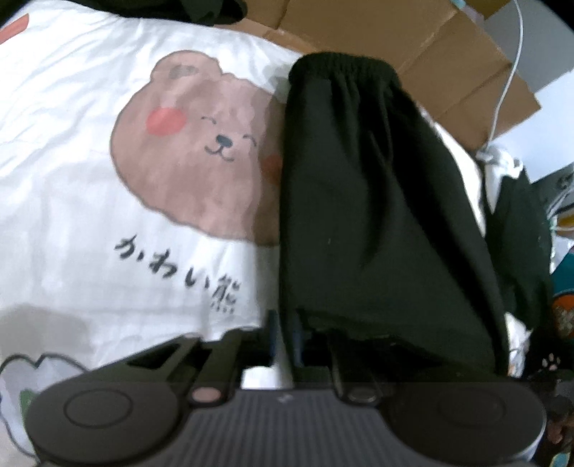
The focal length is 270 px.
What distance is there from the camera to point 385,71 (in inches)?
9.61

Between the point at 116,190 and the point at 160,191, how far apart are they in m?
0.037

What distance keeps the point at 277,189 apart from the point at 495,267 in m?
0.367

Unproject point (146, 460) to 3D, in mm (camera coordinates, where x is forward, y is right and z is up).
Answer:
(34, -27, -40)

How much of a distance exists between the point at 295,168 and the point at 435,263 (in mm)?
182

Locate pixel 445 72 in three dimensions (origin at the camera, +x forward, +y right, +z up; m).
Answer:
(0.294, 0.261, 0.293)

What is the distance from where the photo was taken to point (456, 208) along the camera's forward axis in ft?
0.825

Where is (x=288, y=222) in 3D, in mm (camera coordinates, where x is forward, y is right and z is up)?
(197, 4, 23)

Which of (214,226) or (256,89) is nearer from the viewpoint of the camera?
(214,226)

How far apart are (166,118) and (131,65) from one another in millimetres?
98

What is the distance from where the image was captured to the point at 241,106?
0.749 feet

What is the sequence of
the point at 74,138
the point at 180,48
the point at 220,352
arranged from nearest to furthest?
the point at 220,352 < the point at 74,138 < the point at 180,48

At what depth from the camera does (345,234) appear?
215 millimetres

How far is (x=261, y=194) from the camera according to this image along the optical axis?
0.214 metres

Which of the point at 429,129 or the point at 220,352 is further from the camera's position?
the point at 429,129

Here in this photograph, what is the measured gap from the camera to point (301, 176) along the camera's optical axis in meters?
0.210

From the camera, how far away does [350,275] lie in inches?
8.18

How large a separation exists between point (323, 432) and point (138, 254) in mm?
169

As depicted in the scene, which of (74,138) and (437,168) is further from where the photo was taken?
(437,168)

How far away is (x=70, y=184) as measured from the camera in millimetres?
154

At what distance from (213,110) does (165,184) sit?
0.089 m

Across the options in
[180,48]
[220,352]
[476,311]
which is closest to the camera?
[220,352]

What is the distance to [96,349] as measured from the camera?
0.140m
